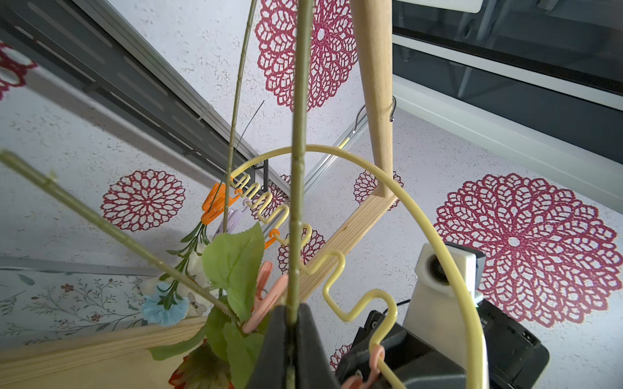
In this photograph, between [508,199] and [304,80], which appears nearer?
[304,80]

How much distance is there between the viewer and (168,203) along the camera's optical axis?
55.7 centimetres

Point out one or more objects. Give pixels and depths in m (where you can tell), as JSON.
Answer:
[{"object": "light-blue carnation", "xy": [165, 308]}, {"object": "orange clothespin", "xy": [215, 202]}, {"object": "long green stem", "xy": [298, 135], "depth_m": 0.065}]

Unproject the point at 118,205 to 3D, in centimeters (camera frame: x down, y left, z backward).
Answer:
(2.5, 38.8, -47.7)

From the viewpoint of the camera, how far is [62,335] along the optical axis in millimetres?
346

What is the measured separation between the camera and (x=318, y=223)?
852 millimetres

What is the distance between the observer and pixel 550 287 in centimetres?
56.1

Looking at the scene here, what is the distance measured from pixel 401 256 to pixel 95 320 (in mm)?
770

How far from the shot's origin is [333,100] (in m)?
0.730

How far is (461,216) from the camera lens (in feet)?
2.228

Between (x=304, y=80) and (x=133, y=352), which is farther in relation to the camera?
(x=133, y=352)

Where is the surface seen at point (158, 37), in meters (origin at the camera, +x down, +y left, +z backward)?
(-0.240, 0.226, -0.358)

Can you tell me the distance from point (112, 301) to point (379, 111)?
1.959ft

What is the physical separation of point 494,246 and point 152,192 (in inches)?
36.71

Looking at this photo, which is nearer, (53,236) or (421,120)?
(53,236)

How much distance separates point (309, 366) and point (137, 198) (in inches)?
22.43

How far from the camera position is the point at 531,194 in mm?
633

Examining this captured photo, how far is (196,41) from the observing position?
0.398m
